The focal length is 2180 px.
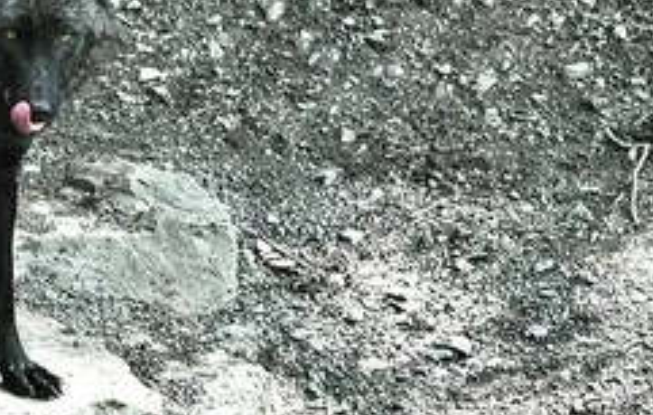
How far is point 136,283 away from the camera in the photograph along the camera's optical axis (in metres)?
8.12

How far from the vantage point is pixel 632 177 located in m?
9.08

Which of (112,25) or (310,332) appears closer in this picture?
(112,25)

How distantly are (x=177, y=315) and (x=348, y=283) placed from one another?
29.9 inches

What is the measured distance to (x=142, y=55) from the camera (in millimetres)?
9596

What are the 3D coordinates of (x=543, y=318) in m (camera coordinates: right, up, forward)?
(0.82, -0.42, 8.35)

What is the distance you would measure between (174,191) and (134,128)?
2.28ft

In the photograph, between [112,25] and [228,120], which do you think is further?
[228,120]

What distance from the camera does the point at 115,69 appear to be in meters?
9.51

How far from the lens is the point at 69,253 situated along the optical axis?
8137 mm

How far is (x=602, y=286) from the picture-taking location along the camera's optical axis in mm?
8496

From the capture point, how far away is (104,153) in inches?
354

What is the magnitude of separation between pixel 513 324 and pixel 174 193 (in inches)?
55.5

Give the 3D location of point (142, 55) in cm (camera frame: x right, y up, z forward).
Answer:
(-81, 67, 960)

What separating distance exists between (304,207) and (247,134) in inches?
21.2

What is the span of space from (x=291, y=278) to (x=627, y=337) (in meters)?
1.29

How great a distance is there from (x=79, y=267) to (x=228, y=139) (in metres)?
1.31

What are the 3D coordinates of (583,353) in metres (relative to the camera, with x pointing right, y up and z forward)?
(0.95, -0.54, 8.17)

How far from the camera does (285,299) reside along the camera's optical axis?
27.4ft

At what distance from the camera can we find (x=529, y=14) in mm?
9855
